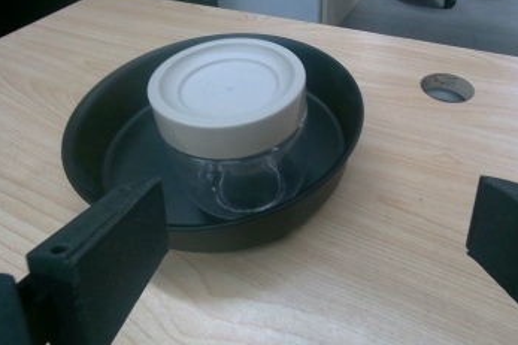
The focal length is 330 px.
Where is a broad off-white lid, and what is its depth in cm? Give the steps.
Position in the image: (229, 91)
Opposite edges: (152, 106), (305, 91)
Size in the image = √((305 − 152)² + (106 − 91)²) = 154 px
Physical size ≈ 7.1 cm
Depth = focal length × physical size ÷ size in the image = 330 × 7.1 ÷ 154 = 15.2 cm
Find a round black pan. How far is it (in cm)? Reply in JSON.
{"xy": [109, 112], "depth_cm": 25.4}
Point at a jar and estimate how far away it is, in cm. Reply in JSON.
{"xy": [229, 129], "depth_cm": 13.8}
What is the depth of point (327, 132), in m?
0.262
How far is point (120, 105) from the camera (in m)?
0.263
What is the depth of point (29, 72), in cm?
36.6
